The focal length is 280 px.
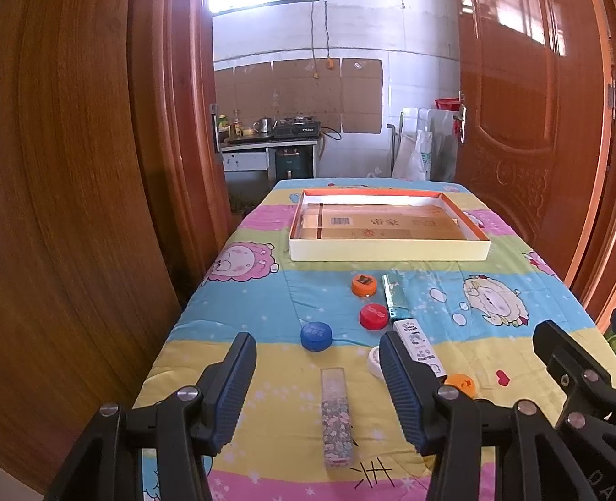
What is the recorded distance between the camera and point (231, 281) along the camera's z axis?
352 mm

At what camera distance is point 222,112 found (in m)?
2.167

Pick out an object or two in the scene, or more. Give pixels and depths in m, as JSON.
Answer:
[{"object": "floral lighter", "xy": [335, 417], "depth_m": 0.171}]

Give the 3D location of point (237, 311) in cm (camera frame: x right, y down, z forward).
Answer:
(-7.8, 6.7, 30.2)

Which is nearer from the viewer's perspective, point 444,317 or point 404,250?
point 444,317

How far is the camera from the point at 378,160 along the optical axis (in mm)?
2224

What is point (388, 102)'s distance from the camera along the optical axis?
6.632 ft

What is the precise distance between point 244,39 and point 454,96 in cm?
183.4

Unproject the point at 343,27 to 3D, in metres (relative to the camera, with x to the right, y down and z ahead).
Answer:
(0.261, -1.823, 1.742)

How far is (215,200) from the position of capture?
0.428 metres

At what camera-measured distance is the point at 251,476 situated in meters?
0.144

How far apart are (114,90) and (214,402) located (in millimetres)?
281

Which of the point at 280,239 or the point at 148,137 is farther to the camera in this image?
the point at 280,239

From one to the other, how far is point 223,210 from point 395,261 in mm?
288

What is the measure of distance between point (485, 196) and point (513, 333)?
901 millimetres

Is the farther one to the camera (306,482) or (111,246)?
(111,246)

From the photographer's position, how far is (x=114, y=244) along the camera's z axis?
0.220m

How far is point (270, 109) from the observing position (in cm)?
213.4
